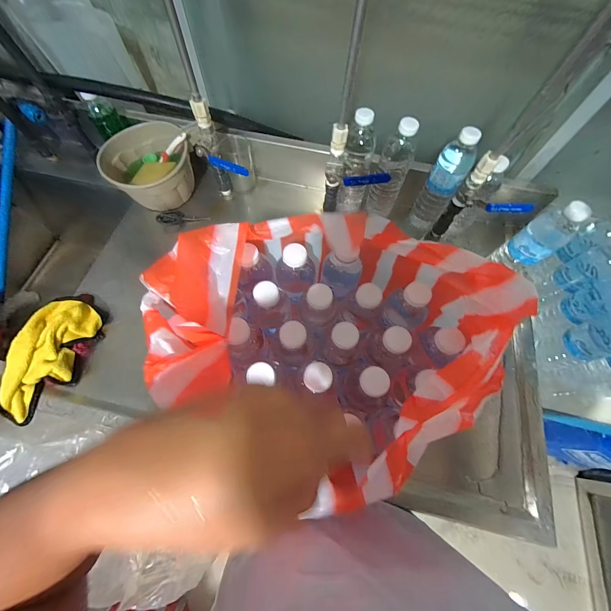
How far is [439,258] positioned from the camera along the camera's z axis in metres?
0.299

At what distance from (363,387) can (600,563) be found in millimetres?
1533

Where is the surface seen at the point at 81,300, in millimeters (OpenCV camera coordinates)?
(-427, -10, 527)

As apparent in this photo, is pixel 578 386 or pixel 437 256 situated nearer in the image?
pixel 437 256

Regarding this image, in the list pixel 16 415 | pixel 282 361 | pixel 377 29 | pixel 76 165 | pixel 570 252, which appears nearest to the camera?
pixel 282 361

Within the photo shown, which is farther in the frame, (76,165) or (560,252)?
(76,165)

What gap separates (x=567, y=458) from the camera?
3.573 feet

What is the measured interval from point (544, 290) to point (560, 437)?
939mm

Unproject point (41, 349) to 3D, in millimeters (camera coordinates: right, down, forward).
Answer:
(-446, 74, 466)

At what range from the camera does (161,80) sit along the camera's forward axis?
0.649m

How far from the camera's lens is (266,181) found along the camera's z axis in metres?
0.685

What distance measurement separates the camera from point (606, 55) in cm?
41.4

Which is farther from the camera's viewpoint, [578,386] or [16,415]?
[578,386]

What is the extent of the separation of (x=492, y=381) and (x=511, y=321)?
58mm

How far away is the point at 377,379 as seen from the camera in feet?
0.988

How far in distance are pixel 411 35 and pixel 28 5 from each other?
0.781m

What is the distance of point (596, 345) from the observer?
451 millimetres

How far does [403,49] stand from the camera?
657 mm

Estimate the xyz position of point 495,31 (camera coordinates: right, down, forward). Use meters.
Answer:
(0.397, -0.573, 0.575)

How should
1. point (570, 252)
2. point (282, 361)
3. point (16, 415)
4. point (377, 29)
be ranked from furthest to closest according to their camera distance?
point (377, 29), point (570, 252), point (16, 415), point (282, 361)

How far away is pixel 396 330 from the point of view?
32.3 cm

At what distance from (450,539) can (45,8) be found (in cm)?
196.3

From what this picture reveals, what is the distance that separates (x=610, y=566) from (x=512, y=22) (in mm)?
1743
